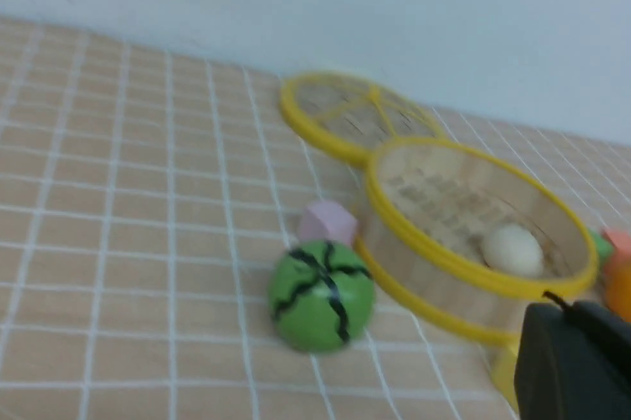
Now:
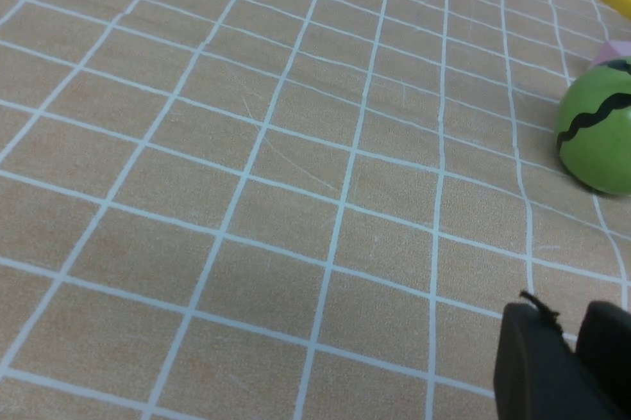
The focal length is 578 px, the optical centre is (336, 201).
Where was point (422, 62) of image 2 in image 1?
[151, 261]
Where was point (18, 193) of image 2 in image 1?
out of view
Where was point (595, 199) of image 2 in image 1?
[313, 360]
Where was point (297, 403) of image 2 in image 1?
out of view
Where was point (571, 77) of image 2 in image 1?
[288, 235]
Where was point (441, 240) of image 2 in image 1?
out of view
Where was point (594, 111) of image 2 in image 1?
[285, 298]
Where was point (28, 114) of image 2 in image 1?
out of view
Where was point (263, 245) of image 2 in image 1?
out of view
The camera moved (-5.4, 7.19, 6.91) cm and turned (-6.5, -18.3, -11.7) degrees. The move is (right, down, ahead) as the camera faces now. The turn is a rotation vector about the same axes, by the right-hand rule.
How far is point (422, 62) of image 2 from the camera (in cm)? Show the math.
Match in image 1: (151, 261)
Lens distortion: small
With the camera's turn undone = (151, 261) rotated by (6.5, 18.3, 11.7) degrees = (340, 175)
Parallax in y = 175 - 62 = 113 px
Pixels from centre = 175 - 201 = -26 px
Depth = (focal length × move down - pixels from centre × move ahead) / parallax = (578 × 7.19 - (-26) × 6.91) / 113 = (4155.82 - (-179.66)) / 113 = 4335.48 / 113 = 38.4 cm
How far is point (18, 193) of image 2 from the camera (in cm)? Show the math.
Match in image 1: out of view, so can't triangulate
Estimated depth ≈ 22.8 cm
